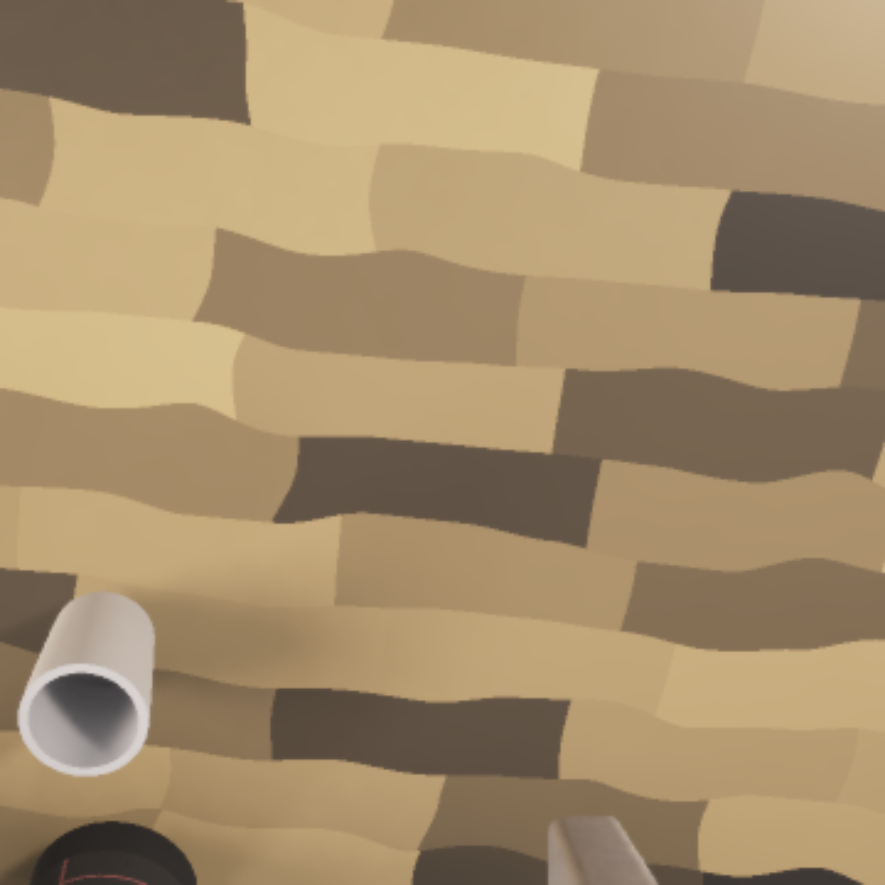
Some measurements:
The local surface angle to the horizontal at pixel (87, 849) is 89 deg.
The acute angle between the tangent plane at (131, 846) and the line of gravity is 1 deg.
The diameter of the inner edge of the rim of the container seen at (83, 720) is 2.9 cm.
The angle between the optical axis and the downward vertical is 21 deg.
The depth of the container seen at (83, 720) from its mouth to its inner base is 4.0 cm.
